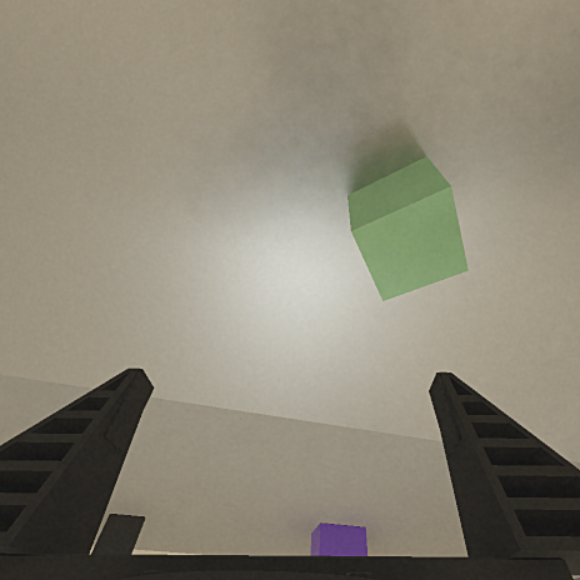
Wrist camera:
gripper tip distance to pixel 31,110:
13.6 centimetres
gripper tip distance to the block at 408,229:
6.5 centimetres
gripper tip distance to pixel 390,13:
11.8 centimetres
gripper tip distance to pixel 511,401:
20.1 centimetres
